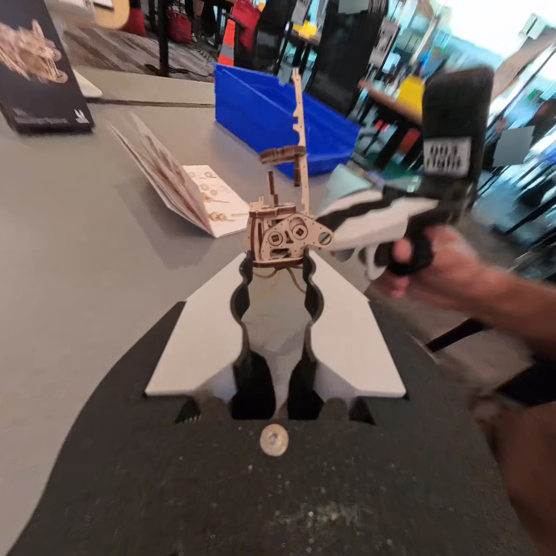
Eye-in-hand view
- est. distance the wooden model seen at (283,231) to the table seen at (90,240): 23 centimetres
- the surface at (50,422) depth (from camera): 15 centimetres
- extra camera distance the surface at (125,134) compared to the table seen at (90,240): 15 centimetres
